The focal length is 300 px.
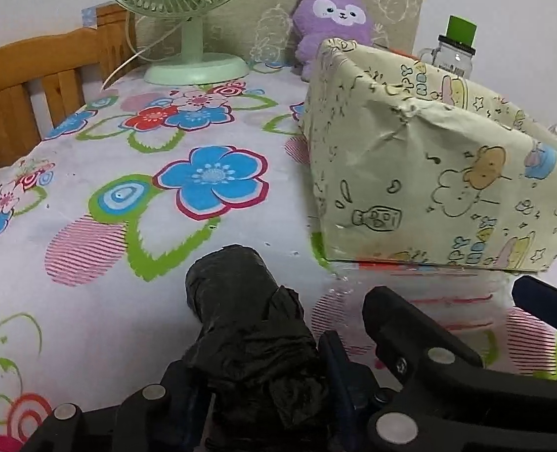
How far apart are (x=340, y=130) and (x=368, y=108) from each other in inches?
1.15

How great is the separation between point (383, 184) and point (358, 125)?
0.087ft

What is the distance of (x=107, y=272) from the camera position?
144 mm

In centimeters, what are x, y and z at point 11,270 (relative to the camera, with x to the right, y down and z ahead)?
(-16.7, 2.2, 13.4)

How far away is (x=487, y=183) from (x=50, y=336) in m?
0.225

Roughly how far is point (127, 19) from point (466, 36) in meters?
0.598

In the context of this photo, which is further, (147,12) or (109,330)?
(147,12)

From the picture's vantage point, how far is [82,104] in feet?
1.766

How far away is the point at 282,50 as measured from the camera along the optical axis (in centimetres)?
53.2

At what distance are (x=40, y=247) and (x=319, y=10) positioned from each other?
504 millimetres

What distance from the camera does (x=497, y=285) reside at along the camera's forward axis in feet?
0.549

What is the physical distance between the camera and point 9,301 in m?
0.119

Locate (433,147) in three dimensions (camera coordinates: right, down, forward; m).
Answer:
(0.063, -0.033, 0.109)

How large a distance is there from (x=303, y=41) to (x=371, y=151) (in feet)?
1.369

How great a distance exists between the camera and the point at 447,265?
169 millimetres

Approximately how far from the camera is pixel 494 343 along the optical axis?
0.440 feet

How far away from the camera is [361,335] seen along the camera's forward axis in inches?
5.28

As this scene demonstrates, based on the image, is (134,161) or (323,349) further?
(134,161)

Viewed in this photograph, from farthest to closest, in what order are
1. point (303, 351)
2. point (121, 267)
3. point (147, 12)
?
point (147, 12) → point (121, 267) → point (303, 351)

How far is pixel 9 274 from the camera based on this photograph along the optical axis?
0.131 meters

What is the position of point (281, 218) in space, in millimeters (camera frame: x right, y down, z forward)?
(2, -5, 190)

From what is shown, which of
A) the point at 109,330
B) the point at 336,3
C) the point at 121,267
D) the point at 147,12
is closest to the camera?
the point at 109,330

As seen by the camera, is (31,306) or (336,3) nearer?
(31,306)
